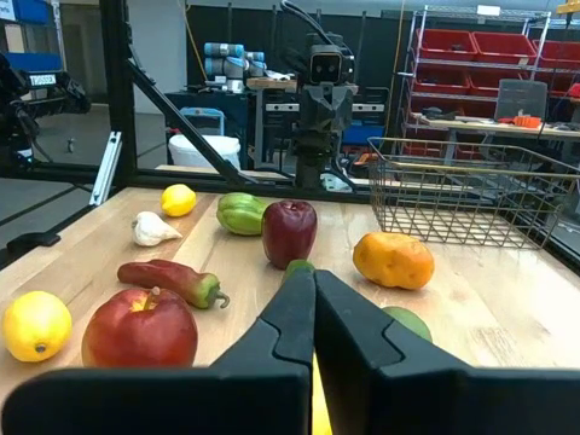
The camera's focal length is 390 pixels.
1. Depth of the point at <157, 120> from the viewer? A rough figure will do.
441 centimeters
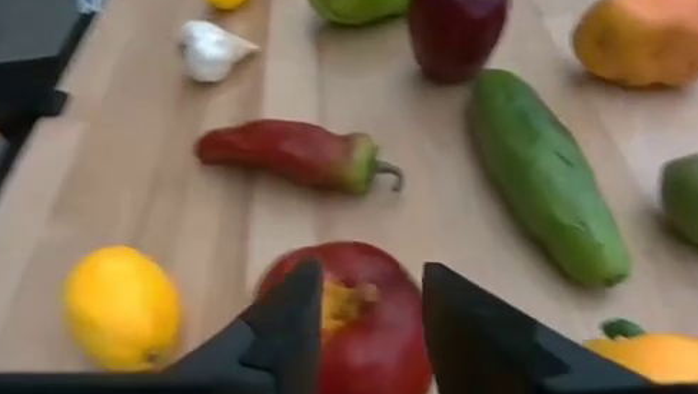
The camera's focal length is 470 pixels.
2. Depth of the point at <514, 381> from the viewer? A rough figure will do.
6 centimeters
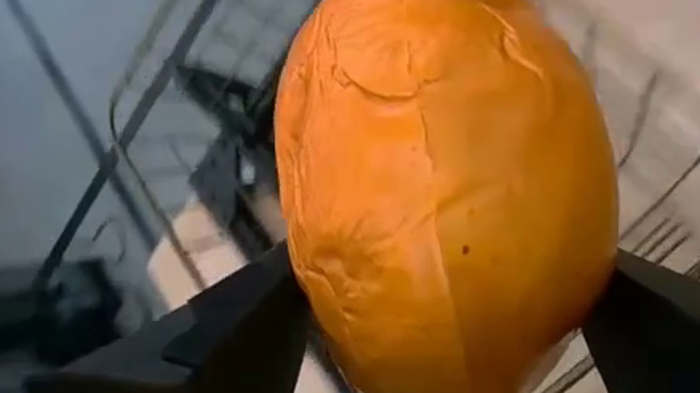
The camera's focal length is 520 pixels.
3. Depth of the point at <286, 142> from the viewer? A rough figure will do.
9 centimeters
